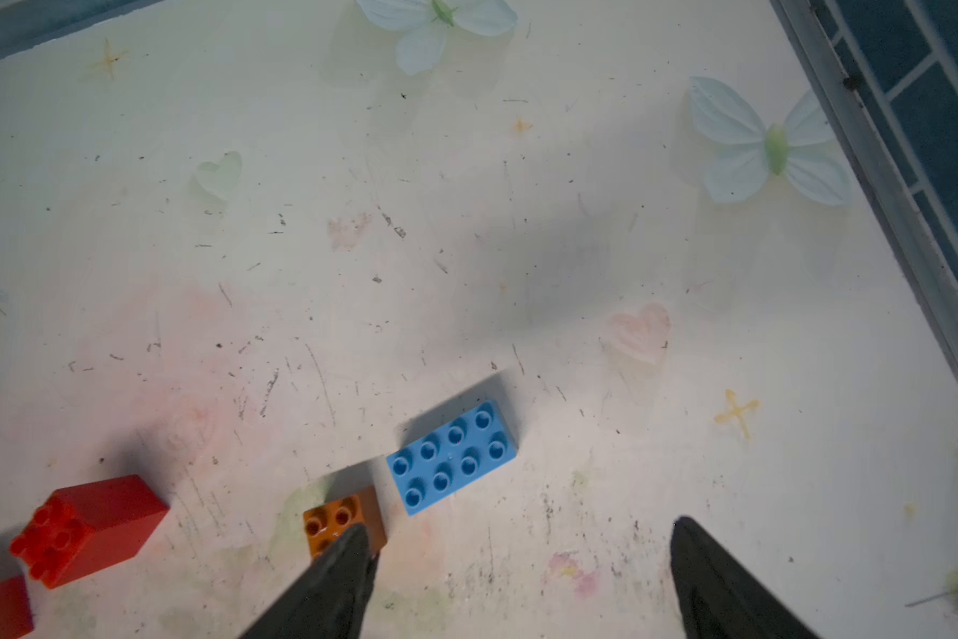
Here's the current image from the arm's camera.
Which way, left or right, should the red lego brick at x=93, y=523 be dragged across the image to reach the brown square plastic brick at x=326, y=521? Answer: Right
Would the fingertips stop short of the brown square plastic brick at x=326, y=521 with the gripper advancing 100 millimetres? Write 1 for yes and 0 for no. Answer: 0
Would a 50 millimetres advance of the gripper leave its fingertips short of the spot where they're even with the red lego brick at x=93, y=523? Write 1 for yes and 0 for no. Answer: 1
